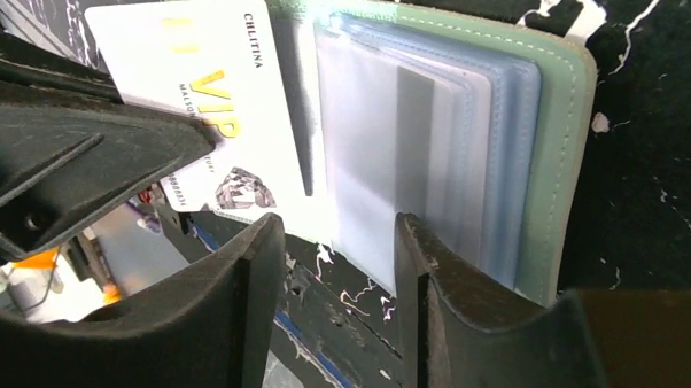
Question: If the image gets a direction arrow showing which way the pale credit card located at (x=186, y=49) must move to reach the gripper, does it point left or right?
Answer: right

Question: Shifting the gripper to the camera's right: is that moving closer to the pale credit card located at (x=186, y=49)?
Answer: no

